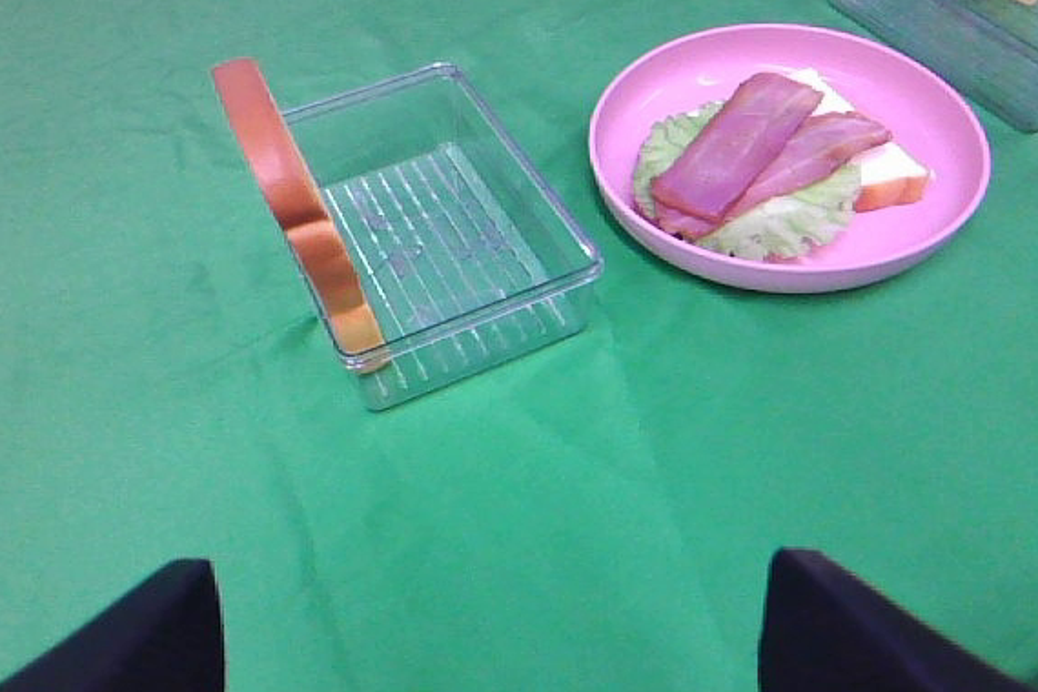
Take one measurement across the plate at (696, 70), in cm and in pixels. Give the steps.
Real span ~ 20.8 cm
Opposite edges: (590, 158), (989, 158)
Span in pixels = 989 - 590 = 399 px
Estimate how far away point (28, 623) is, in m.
0.38
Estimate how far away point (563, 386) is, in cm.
43.9
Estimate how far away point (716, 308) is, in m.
0.46
